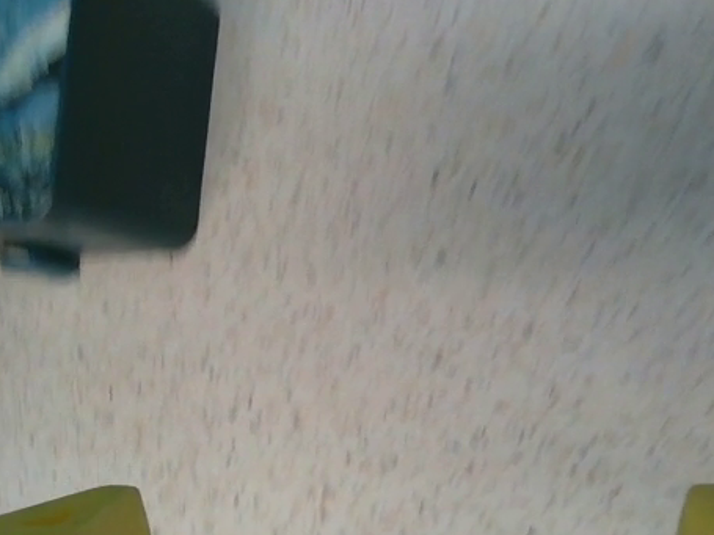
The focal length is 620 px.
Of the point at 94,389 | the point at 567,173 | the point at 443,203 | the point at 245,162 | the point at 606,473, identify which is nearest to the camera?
the point at 606,473

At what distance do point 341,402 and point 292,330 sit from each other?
3.7cm

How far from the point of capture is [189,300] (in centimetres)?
28.1

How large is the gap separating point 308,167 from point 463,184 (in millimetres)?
70

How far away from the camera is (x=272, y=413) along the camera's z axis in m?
0.250

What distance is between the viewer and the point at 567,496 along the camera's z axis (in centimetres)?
19.3

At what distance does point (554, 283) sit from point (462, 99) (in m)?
0.080

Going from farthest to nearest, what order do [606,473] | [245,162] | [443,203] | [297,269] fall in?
1. [245,162]
2. [297,269]
3. [443,203]
4. [606,473]

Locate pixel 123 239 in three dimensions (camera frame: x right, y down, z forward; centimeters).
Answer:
(-9.6, -1.1, 26.0)

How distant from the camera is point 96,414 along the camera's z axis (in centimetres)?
29.6

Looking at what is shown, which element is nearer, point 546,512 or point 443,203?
point 546,512

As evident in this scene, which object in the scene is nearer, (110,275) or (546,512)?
(546,512)

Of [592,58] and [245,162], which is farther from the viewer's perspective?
[245,162]

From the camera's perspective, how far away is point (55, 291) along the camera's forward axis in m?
0.323

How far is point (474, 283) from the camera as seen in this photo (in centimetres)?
22.0

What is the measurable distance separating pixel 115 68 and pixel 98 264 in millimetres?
107

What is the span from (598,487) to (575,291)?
64 millimetres

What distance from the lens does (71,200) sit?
8.90 inches

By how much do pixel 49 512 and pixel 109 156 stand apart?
0.181 metres

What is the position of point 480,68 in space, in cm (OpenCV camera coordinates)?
(4.7, -7.6, 23.3)

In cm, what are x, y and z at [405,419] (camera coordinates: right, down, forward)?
(1.8, 5.6, 22.3)

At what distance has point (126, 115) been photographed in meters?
0.249

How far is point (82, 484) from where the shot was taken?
0.293m
